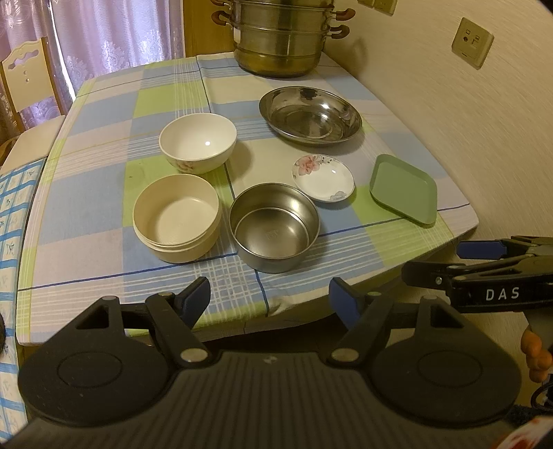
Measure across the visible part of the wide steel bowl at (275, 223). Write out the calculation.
Physical size ≈ 11.6 cm
Edge pixels: (233, 202), (308, 249)
Size in the image = √((308 - 233)² + (249 - 202)²) = 89 px
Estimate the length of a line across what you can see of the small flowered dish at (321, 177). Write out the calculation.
Physical size ≈ 10.4 cm
Edge pixels: (297, 160), (349, 196)
Size in the image = √((349 - 297)² + (196 - 160)²) = 63 px
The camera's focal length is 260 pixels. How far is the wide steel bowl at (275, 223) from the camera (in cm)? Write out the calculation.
Depth = focal length · physical size / size in the image = 260 · 11.6 / 89 = 33.9 cm
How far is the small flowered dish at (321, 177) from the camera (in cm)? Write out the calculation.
Depth = focal length · physical size / size in the image = 260 · 10.4 / 63 = 42.9 cm
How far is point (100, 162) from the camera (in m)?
0.412
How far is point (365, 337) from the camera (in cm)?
6.7
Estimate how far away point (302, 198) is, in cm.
34.6
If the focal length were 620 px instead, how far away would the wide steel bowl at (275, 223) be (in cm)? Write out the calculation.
Depth = focal length · physical size / size in the image = 620 · 11.6 / 89 = 80.8 cm
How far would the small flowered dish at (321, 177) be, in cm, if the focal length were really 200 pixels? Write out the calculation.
Depth = focal length · physical size / size in the image = 200 · 10.4 / 63 = 33.0 cm
